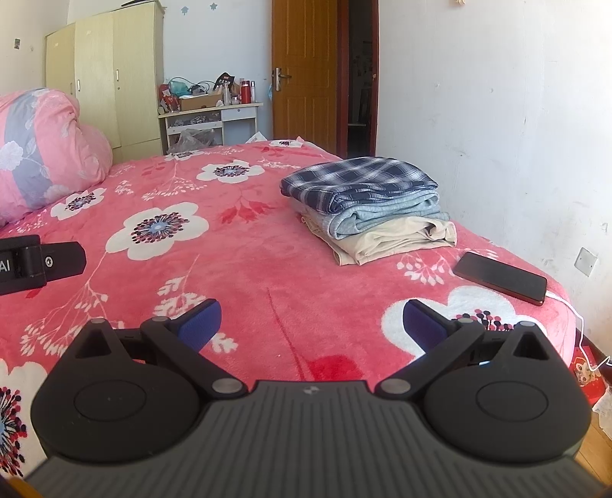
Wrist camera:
Estimate the distance from the camera to the surface at column 377, row 192. No need to be exact. Answer: 0.44 m
Identify the one closer to the camera: the surface at column 431, row 202 or the surface at column 97, row 211. Answer: The surface at column 431, row 202
How much distance separates the camera from the surface at column 337, row 223? No need to be exact. Answer: 0.42 m
the surface at column 376, row 107 further than 4.8 m from cam
Return a boolean. Answer: False
I'd like the distance from the camera to the surface at column 246, row 270. No need to be exact. Answer: 0.43 m
